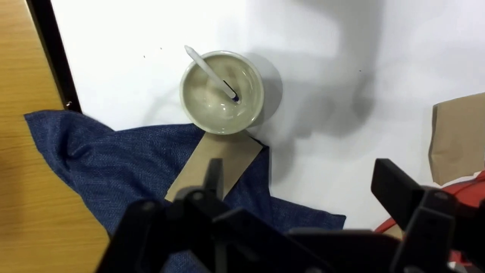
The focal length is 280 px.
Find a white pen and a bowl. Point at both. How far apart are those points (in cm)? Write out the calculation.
White pen: at (194, 55), depth: about 38.9 cm
Bowl: at (221, 116), depth: about 48.6 cm
Offset in the image plane: about 8.4 cm
Depth offset = 48.6 - 38.9 = 9.7 cm
Straight-line distance = sqrt(offset in the image plane^2 + depth offset^2) = sqrt(8.4^2 + 9.7^2) = 12.8 cm
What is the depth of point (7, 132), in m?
0.491
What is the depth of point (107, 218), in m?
0.515
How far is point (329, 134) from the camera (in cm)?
51.7
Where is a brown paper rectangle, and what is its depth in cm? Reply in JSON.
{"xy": [457, 147], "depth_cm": 53.5}
